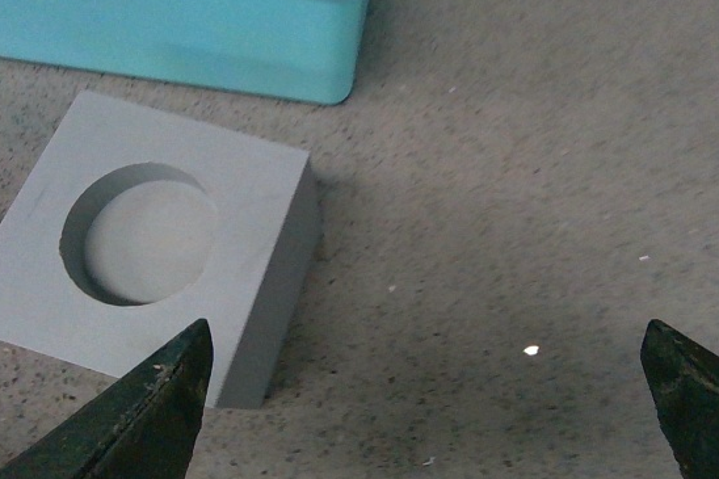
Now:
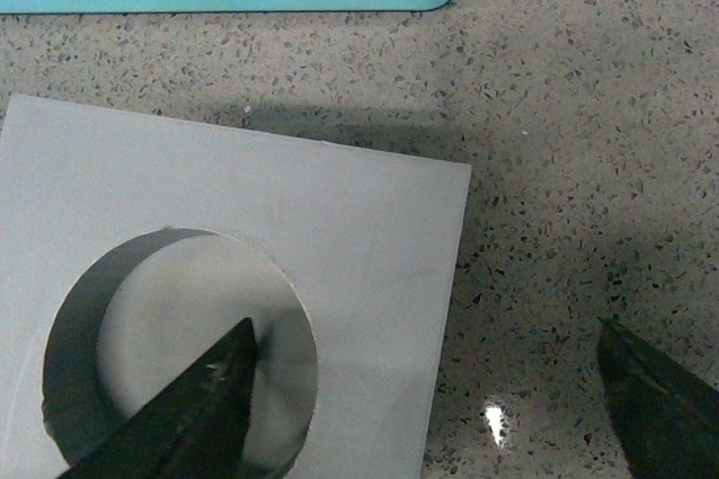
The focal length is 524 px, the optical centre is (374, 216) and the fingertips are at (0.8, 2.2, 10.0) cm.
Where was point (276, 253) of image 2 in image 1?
[205, 180]
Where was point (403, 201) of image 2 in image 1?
[274, 165]
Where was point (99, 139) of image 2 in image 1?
[122, 117]
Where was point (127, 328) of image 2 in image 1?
[110, 223]
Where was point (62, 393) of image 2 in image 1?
[70, 245]
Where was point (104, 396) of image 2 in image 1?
[85, 262]
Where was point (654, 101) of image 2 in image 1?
[456, 176]
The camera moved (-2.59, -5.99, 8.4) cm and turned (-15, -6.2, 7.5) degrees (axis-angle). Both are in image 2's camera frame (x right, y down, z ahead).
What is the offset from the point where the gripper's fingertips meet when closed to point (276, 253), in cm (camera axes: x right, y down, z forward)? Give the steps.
Match in image 1: (205, 180)
Lens distortion: small
Without the rotation = (205, 180) rotated by (15, 6.2, -7.5) degrees = (247, 60)
Shift in y = 60 − 253 = -193 px
Pixels from centre = 60 − 216 = -156 px
Depth = (focal length × move down − pixels from centre × move ahead) / shift = (524 × (-5.99) − (-156) × 8.4) / (-193) = (-3138.76 − (-1310.4)) / (-193) = -1828.36 / (-193) = 9.5 cm
Right of the camera = (x − centre x) × depth / focal length = (276 − 374) × 9.5 / 524 = -1.8 cm
Down from the camera = (y − centre y) × depth / focal length = (253 − 216) × 9.5 / 524 = 0.7 cm
From the fingertips = (right, down, depth) − fingertips = (-1.8, 0.7, 9.5) − (0.8, 2.2, 10.0) = (-2.6, -1.5, -0.5) cm
Between the fingers? maybe
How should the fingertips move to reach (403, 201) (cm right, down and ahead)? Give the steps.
Match in image 1: (274, 165)
Lens distortion: small
Without the rotation = (274, 165) rotated by (15, 6.2, -7.5) degrees = (313, 33)
Shift in y = 33 − 201 = -168 px
Pixels from centre = 33 − 216 = -183 px
Depth = (focal length × move down − pixels from centre × move ahead) / shift = (524 × (-5.99) − (-183) × 8.4) / (-168) = (-3138.76 − (-1537.2)) / (-168) = -1601.56 / (-168) = 9.5 cm
Right of the camera = (x − centre x) × depth / focal length = (403 − 374) × 9.5 / 524 = 0.5 cm
Down from the camera = (y − centre y) × depth / focal length = (201 − 216) × 9.5 / 524 = -0.3 cm
From the fingertips = (right, down, depth) − fingertips = (0.5, -0.3, 9.5) − (0.8, 2.2, 10.0) = (-0.3, -2.5, -0.5) cm
Between the fingers? no
